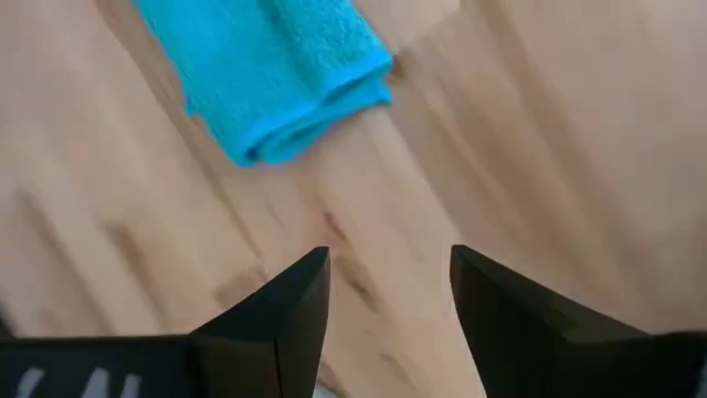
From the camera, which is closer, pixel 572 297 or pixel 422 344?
pixel 572 297

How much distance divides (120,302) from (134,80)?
0.441 feet

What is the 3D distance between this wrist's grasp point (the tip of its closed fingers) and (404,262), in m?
0.047

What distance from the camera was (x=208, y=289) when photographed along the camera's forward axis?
194mm

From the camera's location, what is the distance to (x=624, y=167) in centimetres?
12.2

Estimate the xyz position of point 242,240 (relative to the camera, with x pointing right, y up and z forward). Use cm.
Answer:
(-6.0, -2.0, 18.0)

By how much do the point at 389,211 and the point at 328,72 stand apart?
0.201 feet

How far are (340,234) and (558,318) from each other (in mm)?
109

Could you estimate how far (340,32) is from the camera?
0.447ft

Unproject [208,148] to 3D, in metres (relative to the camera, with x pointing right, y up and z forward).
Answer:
(-0.076, 0.026, 0.176)

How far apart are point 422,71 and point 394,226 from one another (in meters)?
0.063

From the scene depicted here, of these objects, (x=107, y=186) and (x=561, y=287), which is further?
(x=107, y=186)

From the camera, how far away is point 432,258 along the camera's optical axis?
5.92 inches

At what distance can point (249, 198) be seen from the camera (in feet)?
0.570

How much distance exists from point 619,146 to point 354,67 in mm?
98

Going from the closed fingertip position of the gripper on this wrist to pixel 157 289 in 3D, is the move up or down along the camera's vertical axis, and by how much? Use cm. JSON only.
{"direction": "down", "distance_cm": 3.3}

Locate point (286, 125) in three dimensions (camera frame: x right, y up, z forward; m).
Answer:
(-0.031, 0.031, 0.148)

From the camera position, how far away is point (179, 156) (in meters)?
0.182

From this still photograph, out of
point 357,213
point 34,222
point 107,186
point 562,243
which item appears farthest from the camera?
point 34,222

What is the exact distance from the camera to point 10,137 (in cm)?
22.8

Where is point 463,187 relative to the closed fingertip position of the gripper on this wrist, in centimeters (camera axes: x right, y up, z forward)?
(3.0, 2.4, 3.2)

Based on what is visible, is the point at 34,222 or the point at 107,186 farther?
the point at 34,222

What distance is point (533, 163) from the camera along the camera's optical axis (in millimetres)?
131

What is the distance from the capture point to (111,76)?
0.620ft

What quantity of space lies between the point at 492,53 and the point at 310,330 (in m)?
0.112

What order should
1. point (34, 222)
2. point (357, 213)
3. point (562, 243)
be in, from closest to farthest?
point (562, 243)
point (357, 213)
point (34, 222)

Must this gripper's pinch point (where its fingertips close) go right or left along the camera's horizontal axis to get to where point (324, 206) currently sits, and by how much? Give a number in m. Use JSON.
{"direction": "left", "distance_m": 0.027}
